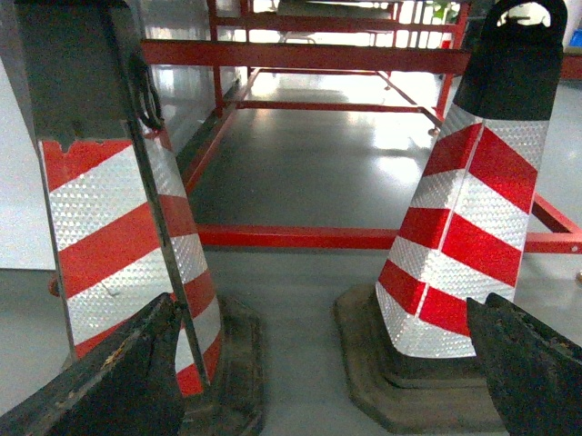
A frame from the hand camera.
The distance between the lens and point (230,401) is 610 mm.
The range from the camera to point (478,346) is 100 mm.
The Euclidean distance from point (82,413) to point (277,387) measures 684 mm.
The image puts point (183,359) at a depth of 532 mm.
